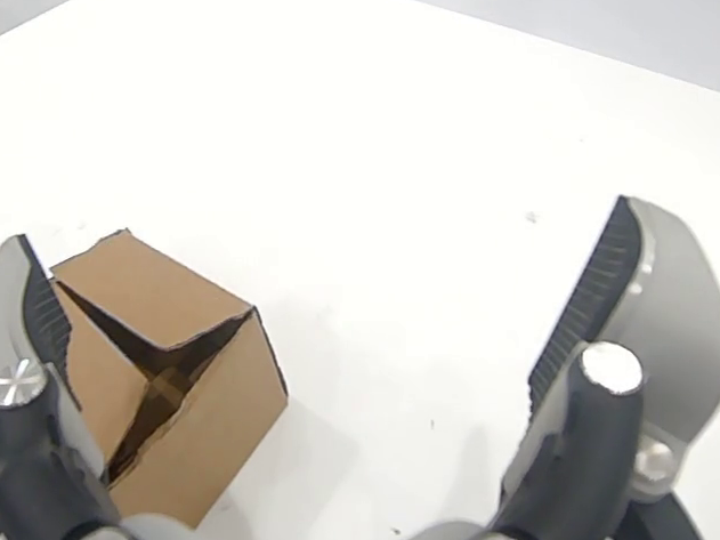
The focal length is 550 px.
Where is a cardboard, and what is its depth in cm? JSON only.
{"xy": [179, 386], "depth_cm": 18.1}
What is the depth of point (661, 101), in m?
0.388
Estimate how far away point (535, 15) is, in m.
1.777
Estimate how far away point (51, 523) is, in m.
0.066
